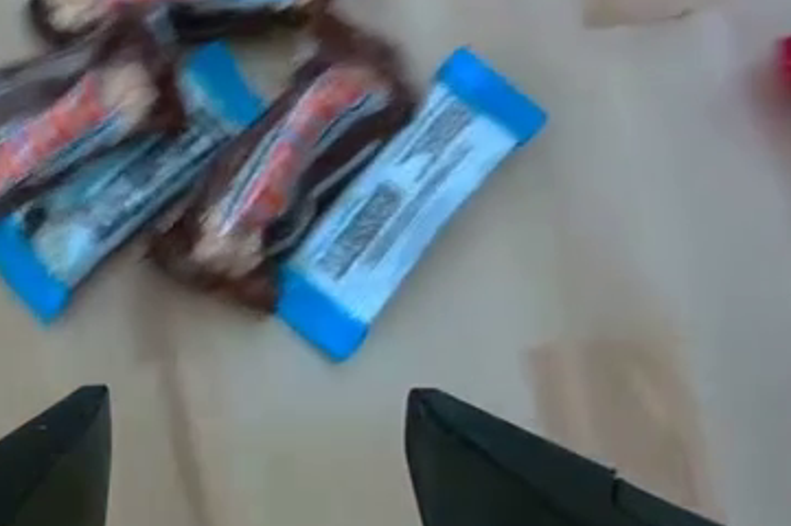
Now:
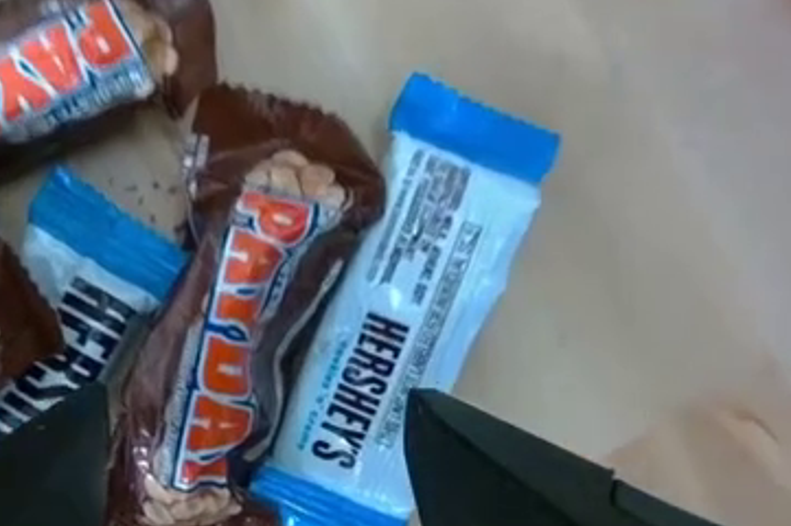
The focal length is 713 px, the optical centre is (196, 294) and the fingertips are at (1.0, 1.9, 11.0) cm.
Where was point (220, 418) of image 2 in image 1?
[267, 192]
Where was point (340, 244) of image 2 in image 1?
[377, 130]
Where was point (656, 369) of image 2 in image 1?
[576, 302]
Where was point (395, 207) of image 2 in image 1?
[420, 121]
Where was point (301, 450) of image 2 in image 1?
[308, 261]
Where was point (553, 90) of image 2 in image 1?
[554, 89]
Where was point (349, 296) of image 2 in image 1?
[374, 169]
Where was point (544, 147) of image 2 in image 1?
[534, 119]
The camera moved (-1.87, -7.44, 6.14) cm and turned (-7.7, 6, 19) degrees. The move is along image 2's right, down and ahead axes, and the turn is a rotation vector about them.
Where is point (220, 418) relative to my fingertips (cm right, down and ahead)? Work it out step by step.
In image 1: (267, 192)
Lens distortion: small
Corrected for the turn = (267, 192) rotated by (7.7, -6, -19) degrees = (140, 88)
Shift in y = 88 − 418 = -330 px
Pixels from centre = 88 − 294 = -206 px
Depth = (focal length × move down − pixels from centre × move ahead) ÷ shift = (713 × (-7.44) − (-206) × 6.14) ÷ (-330) = (-5304.72 − (-1264.84)) ÷ (-330) = -4039.88 ÷ (-330) = 12.2 cm
Right of the camera = (x − centre x) × depth ÷ focal length = (220 − 196) × 12.2 ÷ 713 = 0.4 cm
Down from the camera = (y − centre y) × depth ÷ focal length = (418 − 294) × 12.2 ÷ 713 = 2.1 cm
Offset = (right, down, depth) − fingertips = (0.4, 2.1, 12.2) − (1.0, 1.9, 11.0) = (-0.6, 0.2, 1.2) cm
If I closed now, would that point be between the fingertips? maybe
